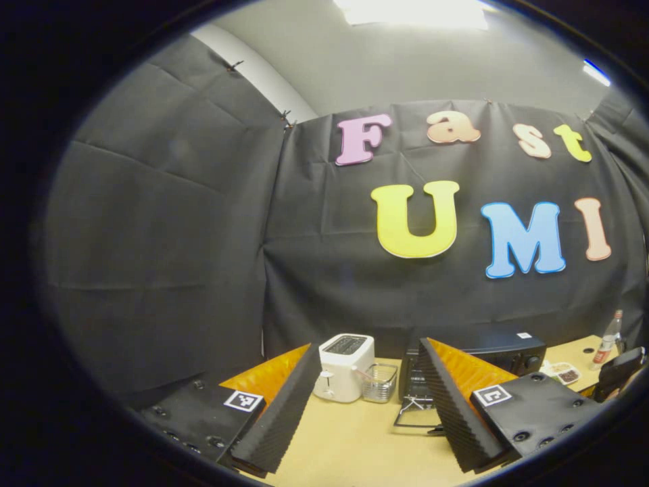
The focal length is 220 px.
Which is further off, the surface at 345,239 or the surface at 453,242?
(1) the surface at 453,242
(2) the surface at 345,239
2

Which is further off, the surface at 423,346 or the surface at 511,110?
(1) the surface at 423,346
(2) the surface at 511,110
2

Which is further off, the surface at 521,297 or the surface at 441,176?
(1) the surface at 441,176
(2) the surface at 521,297
1

If I'm looking through this camera, how far away is the surface at 455,262?
(1) 216.7cm
(2) 36.5cm
(3) 66.1cm
(4) 119.6cm
3

For the log: distance between the surface at 453,242 and the surface at 441,176?
(1) 128.5cm
(2) 32.6cm
(3) 64.7cm
2

